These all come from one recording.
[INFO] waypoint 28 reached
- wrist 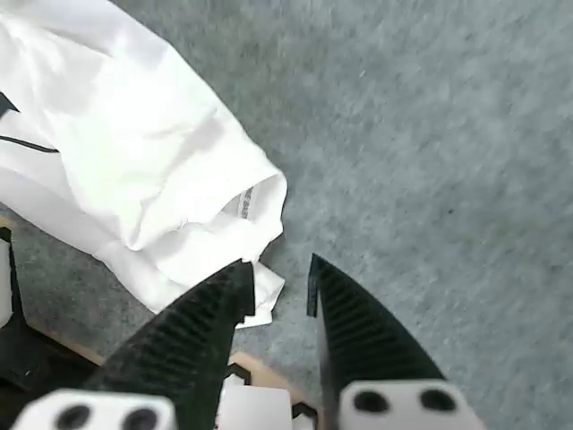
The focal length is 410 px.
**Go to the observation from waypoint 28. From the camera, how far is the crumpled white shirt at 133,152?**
roughly 25.2cm

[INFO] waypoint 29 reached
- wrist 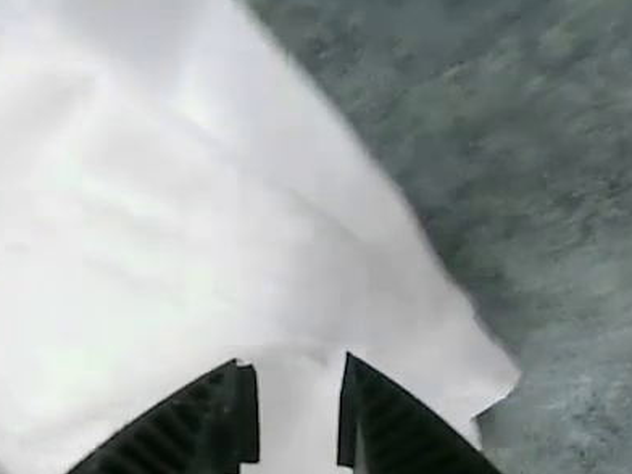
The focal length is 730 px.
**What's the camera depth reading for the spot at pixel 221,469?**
roughly 11.5cm

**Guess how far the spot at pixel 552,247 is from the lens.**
roughly 16.3cm

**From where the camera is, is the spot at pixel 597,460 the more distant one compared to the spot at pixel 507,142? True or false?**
true

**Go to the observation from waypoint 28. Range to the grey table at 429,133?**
roughly 24.5cm

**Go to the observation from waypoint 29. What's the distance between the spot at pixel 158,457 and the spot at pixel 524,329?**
roughly 10.3cm

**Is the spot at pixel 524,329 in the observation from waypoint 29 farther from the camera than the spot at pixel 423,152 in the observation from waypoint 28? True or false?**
false

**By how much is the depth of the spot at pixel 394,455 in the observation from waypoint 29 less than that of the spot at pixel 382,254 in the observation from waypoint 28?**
15.5cm

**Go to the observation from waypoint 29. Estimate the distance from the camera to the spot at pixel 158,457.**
roughly 10.3cm

